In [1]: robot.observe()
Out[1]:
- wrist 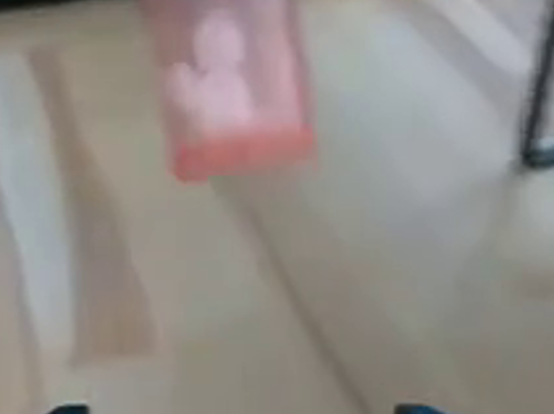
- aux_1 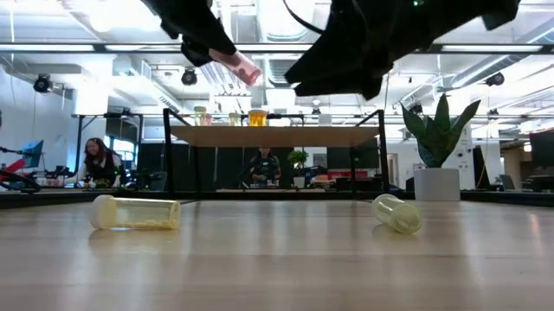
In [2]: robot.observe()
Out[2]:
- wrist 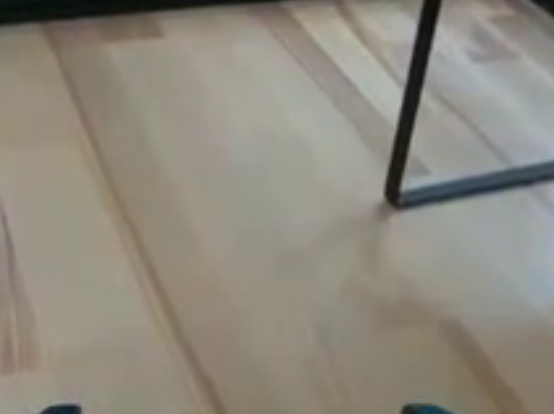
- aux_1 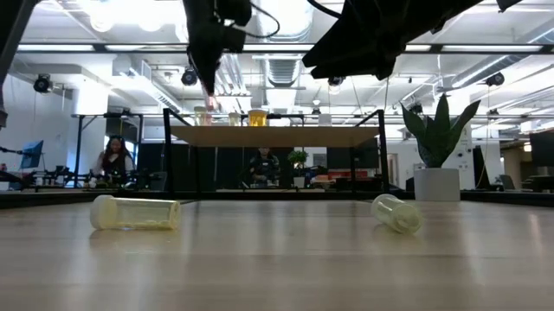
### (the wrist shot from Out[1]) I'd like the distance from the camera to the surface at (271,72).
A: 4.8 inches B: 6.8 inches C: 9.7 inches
A

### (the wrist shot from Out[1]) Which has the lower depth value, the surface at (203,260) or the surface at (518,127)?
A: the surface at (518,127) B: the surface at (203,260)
B

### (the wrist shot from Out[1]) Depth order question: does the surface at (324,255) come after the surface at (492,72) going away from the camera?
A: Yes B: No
B

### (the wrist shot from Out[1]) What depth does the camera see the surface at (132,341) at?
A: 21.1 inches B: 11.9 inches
B

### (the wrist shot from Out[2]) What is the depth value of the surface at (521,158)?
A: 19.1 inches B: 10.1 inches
A

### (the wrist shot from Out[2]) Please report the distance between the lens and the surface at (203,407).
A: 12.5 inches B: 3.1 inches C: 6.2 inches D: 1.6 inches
A

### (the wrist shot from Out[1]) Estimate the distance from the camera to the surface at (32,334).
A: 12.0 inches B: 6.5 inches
A

